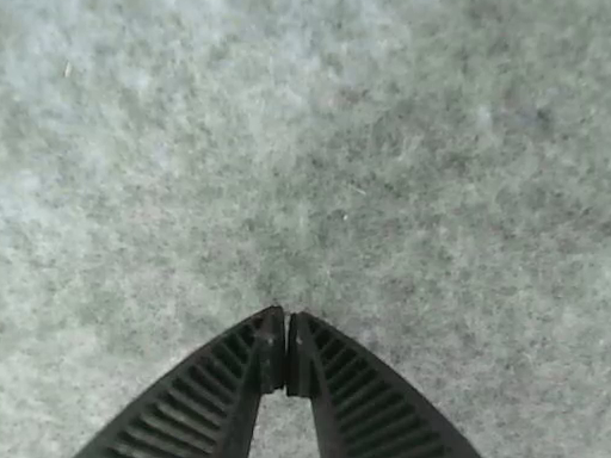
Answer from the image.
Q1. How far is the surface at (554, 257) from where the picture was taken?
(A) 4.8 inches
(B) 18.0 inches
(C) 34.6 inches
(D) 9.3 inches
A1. A

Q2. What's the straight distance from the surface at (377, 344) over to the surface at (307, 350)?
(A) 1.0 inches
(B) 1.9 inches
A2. A

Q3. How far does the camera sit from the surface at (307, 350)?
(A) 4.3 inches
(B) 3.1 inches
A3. A

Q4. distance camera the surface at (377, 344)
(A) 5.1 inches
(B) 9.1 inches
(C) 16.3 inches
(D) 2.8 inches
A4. A

